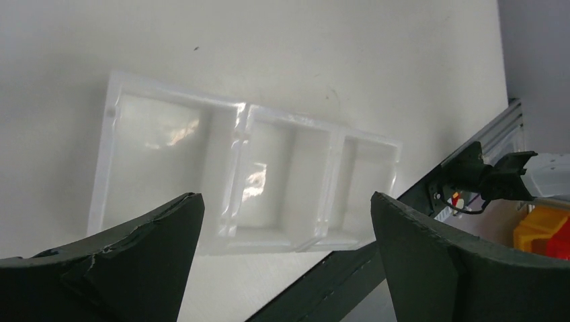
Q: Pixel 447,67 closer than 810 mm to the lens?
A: Yes
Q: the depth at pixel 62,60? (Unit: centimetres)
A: 29.0 cm
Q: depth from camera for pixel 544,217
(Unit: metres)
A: 0.796 m
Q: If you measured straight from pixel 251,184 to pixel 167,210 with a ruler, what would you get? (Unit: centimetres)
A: 28.2 cm
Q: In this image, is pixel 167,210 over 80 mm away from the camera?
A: Yes
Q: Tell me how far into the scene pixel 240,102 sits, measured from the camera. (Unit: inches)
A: 11.5 in
